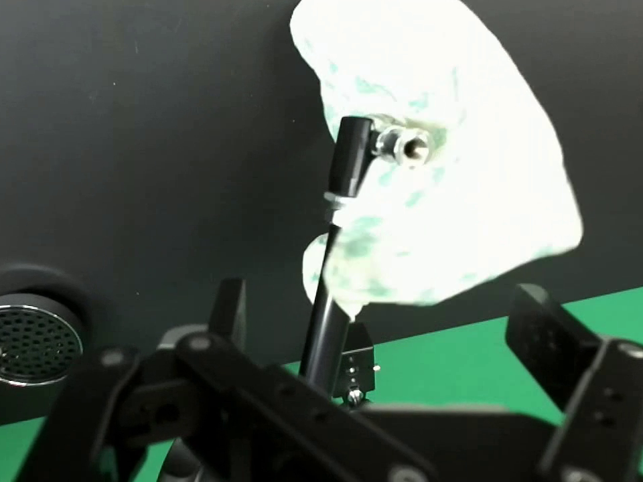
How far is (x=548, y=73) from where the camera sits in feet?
1.290

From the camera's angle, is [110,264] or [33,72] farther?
[110,264]

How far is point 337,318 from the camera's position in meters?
0.246

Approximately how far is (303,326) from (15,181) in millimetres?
279

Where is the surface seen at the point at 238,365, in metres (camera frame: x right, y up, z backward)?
(-0.018, -0.027, -0.105)

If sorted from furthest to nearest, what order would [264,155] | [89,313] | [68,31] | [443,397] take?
[443,397], [89,313], [264,155], [68,31]

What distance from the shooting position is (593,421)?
0.088 metres

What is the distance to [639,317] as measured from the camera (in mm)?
574

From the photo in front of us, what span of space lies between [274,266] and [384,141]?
24.9 centimetres

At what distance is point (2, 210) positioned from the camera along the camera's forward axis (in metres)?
0.356

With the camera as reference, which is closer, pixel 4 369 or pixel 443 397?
pixel 4 369

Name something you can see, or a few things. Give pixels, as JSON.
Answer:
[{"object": "cloth", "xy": [479, 175]}]

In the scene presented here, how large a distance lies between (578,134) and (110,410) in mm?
442

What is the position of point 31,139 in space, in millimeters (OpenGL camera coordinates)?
(-204, 72, -334)

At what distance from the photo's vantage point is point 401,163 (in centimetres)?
19.2

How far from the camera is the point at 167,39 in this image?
1.048 feet

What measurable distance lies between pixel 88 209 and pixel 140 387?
307mm

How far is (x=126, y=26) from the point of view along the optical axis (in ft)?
1.016
